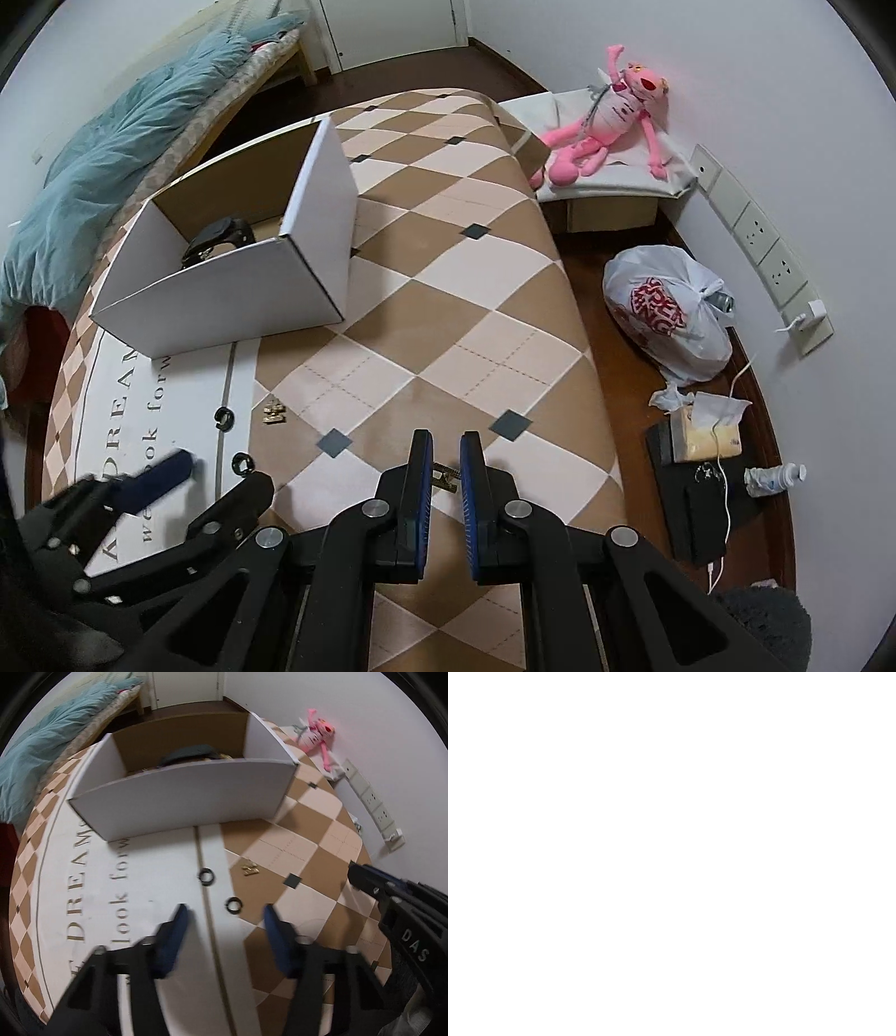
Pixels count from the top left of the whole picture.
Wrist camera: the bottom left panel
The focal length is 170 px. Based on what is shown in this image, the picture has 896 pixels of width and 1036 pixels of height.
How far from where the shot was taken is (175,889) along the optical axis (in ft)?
0.441

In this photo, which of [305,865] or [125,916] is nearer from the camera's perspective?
[125,916]

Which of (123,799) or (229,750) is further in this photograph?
(229,750)

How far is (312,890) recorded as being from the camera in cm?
13.9

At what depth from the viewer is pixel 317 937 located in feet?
0.402

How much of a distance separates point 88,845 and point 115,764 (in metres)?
0.103

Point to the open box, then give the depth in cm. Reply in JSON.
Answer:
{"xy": [182, 795], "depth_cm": 11.7}

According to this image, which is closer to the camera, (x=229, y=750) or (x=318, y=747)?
(x=229, y=750)

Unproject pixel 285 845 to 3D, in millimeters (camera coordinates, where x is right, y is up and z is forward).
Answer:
(58, 16, 155)

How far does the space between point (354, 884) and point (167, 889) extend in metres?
0.157

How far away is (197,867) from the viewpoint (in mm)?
143

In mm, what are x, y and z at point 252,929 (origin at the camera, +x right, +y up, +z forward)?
(21, -52, 125)

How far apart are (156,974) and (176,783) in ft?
0.373

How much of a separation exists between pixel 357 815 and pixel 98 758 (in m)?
0.862

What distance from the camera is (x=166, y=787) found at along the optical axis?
0.106 metres

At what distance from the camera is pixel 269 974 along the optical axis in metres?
0.111

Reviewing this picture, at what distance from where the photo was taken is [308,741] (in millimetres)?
577

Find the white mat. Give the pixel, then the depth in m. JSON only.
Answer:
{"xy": [156, 885], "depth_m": 0.134}

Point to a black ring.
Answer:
(233, 905)

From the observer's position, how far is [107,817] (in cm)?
11.5
